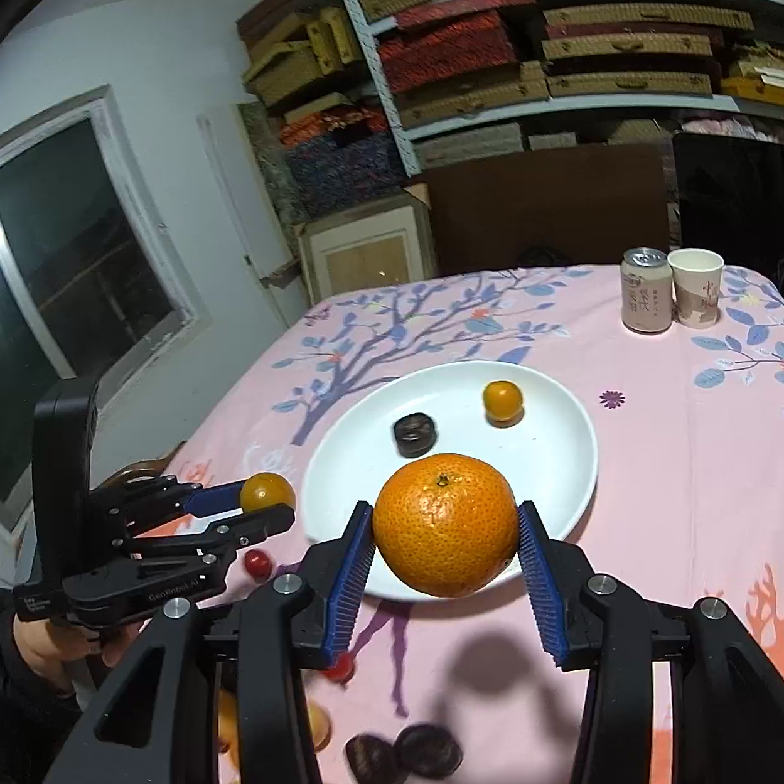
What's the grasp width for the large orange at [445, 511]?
1.6 in
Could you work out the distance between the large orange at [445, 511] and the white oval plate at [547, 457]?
9.3 in
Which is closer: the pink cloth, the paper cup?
The pink cloth
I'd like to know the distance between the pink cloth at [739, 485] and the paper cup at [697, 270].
9.7 in
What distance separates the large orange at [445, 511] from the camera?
4.0 in
